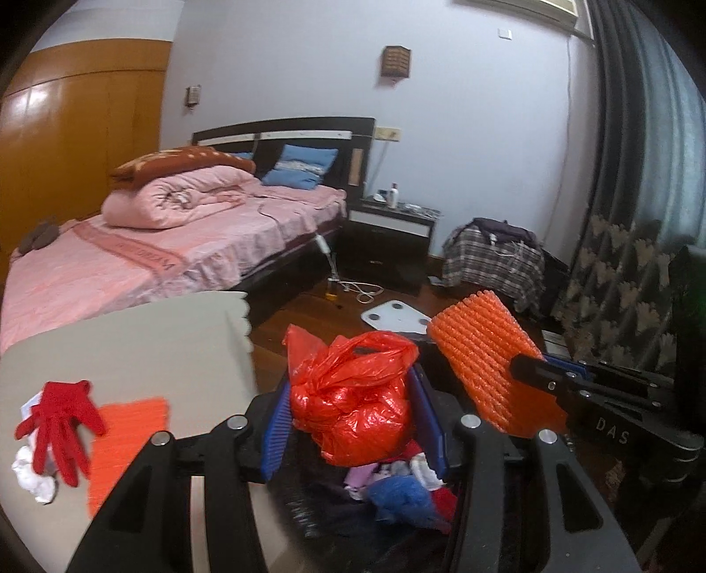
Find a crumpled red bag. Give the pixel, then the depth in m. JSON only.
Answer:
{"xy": [354, 397], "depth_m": 0.099}

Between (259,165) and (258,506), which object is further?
(259,165)

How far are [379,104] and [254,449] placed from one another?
195.3 centimetres

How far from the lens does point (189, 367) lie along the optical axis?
296 millimetres

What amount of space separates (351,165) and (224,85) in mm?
1639

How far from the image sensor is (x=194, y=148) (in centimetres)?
105.4

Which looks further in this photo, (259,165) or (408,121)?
(259,165)

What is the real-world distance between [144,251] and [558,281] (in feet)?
6.667

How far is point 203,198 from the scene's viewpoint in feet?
3.506

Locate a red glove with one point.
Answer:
(56, 419)

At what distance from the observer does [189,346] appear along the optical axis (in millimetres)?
327

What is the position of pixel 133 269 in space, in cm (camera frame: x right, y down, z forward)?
(-66.8, -9.5, 62.2)

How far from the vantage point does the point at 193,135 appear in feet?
6.701

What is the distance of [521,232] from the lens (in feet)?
4.311

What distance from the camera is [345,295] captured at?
150.1 cm

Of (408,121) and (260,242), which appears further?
(408,121)

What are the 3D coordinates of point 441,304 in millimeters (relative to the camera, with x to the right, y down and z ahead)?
(517, 24, 1518)

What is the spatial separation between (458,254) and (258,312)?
1.095 meters

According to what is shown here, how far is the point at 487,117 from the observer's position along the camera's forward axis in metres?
1.254
